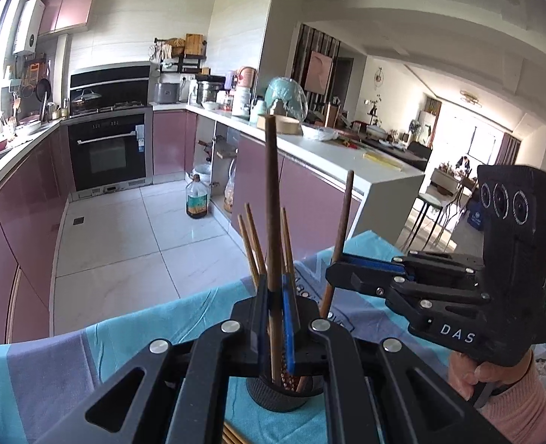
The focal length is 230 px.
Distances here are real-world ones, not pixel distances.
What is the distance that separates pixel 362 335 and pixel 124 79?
2609 mm

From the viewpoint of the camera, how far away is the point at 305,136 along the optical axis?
1058 mm

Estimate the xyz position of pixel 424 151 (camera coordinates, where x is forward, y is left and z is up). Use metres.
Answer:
(2.488, -1.987, 0.929)

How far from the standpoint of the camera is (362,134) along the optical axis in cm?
223.3

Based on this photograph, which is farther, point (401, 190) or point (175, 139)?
point (175, 139)

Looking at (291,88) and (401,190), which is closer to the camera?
(401,190)

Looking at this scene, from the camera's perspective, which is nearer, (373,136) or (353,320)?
(353,320)

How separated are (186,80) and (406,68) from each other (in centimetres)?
456.7

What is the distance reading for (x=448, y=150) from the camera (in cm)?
446.6

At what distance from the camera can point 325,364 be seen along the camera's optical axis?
2.47 inches

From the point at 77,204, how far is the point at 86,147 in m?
0.53

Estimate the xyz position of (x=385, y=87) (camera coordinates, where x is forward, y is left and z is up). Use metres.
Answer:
(3.963, -2.420, 2.878)

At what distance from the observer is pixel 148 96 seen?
1887 mm

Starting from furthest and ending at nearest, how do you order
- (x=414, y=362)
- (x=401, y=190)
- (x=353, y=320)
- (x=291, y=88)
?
(x=291, y=88) → (x=401, y=190) → (x=353, y=320) → (x=414, y=362)

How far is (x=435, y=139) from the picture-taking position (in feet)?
15.55

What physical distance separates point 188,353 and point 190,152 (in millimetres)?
2230

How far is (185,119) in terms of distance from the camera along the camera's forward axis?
191.8cm

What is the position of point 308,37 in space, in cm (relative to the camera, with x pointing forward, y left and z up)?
(262.8, -53.2, 274.7)

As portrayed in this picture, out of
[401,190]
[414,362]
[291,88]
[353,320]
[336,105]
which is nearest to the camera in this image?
[414,362]

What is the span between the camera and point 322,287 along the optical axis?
1.276 feet

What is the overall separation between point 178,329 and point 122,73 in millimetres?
2477

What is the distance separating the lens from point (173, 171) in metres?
2.15

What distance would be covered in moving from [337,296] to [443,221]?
3665 mm
